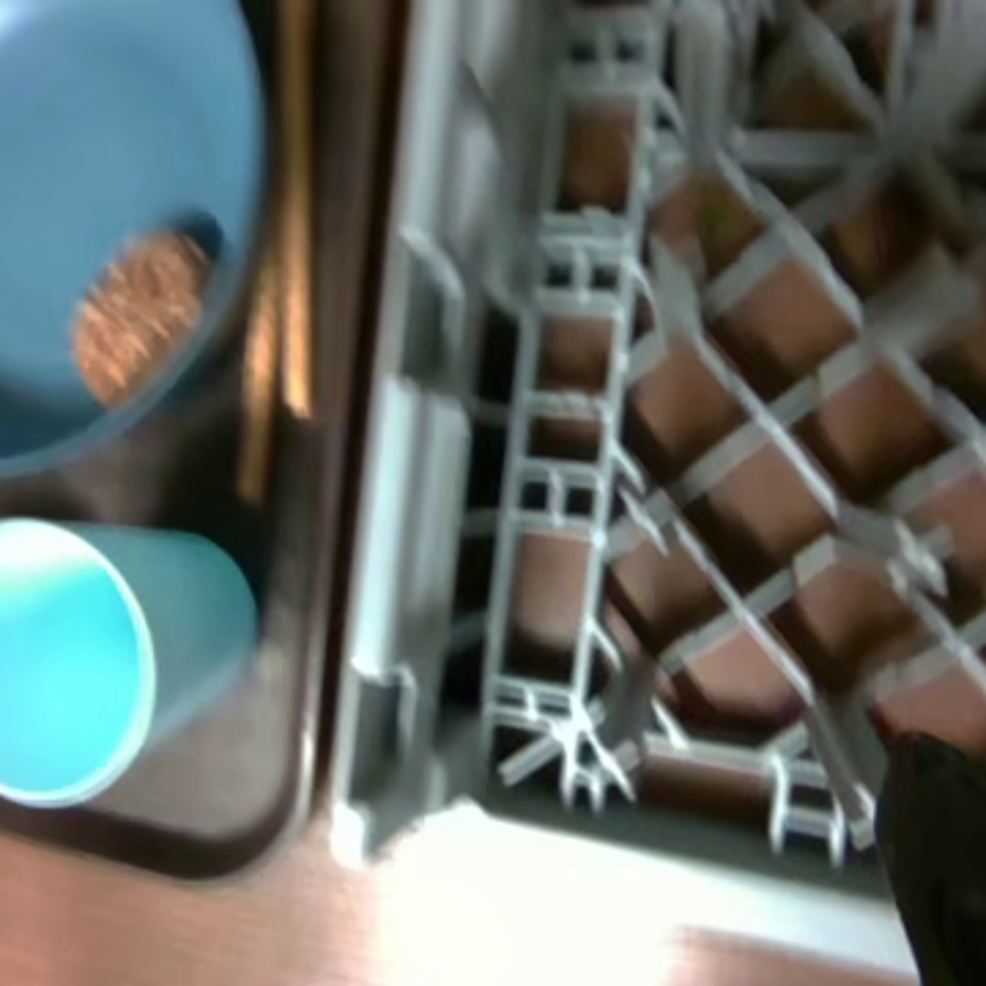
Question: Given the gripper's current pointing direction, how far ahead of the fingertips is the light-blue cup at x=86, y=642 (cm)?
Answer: 18.0 centimeters

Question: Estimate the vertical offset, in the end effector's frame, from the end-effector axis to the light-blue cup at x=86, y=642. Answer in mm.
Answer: Down 101 millimeters

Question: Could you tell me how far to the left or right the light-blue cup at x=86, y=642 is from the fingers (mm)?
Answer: Left 117 millimeters

